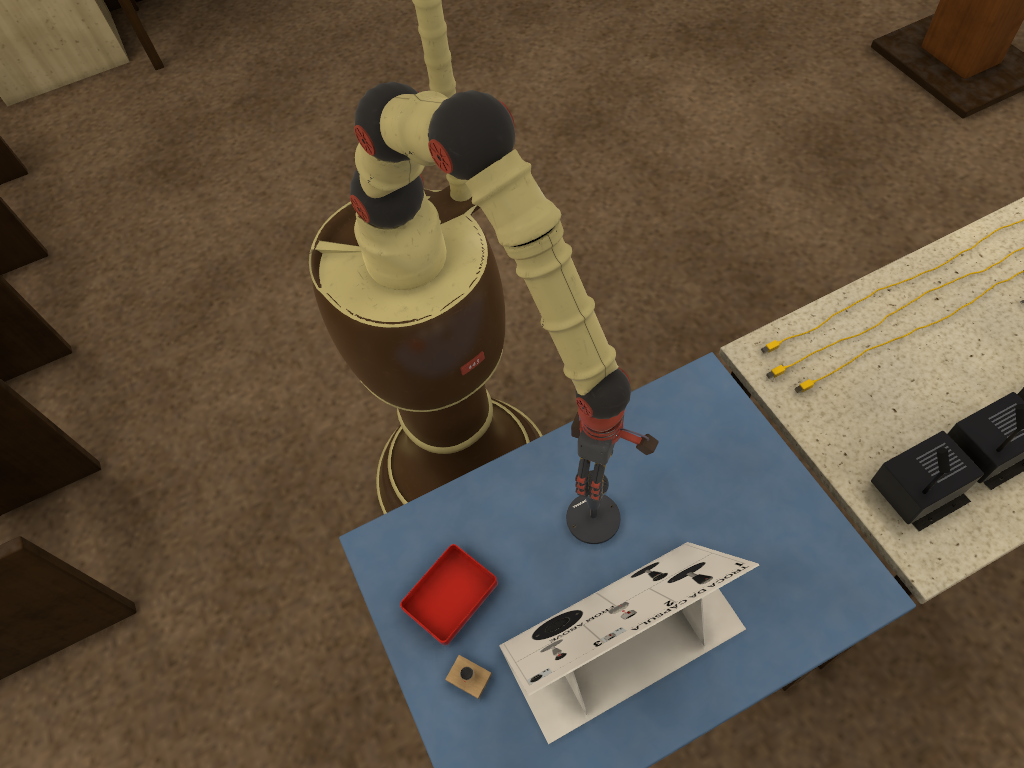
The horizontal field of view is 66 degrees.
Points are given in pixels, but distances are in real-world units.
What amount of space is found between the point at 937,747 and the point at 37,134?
4.22 m

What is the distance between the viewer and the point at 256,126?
354.6 centimetres

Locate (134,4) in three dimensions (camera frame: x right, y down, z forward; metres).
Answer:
(-1.946, -1.956, 4.065)

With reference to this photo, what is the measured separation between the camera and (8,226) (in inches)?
119.94

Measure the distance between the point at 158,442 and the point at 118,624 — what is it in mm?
621

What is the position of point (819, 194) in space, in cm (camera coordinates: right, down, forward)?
(119.9, -73.9, 307.4)

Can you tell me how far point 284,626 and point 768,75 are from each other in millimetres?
2963

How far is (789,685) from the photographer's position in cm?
208.8

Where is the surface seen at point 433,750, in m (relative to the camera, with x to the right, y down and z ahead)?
(-0.140, 0.653, 1.405)

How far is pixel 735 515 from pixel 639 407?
0.31 meters

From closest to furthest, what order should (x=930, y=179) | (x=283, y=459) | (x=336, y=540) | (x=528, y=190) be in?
(x=528, y=190)
(x=336, y=540)
(x=283, y=459)
(x=930, y=179)

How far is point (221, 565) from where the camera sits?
2.47m

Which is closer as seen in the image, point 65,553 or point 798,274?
point 65,553

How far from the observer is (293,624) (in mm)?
2353

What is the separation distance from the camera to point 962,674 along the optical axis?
2.14 meters

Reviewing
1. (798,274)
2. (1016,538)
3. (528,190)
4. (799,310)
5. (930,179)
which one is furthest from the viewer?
(930,179)

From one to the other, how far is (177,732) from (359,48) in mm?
3035

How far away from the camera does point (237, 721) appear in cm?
222.2

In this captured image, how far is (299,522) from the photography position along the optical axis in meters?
2.52

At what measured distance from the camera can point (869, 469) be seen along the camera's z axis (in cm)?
161.7

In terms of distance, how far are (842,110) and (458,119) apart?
288.7 centimetres

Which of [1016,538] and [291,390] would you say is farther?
[291,390]

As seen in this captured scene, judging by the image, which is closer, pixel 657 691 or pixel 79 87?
pixel 657 691
